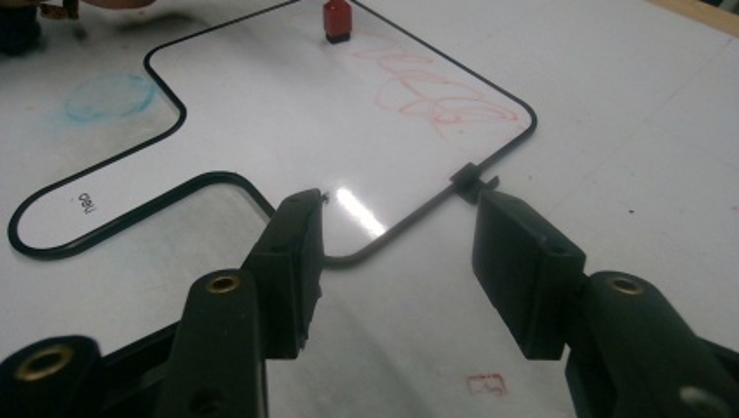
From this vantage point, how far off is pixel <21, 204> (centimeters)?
That's 17.0 centimeters.
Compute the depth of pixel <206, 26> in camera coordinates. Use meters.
That's 0.270 meters.
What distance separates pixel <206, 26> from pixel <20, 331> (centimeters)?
The distance is about 21.9 centimeters.
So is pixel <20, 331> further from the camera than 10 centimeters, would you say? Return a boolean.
True
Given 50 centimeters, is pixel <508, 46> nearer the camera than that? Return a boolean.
True
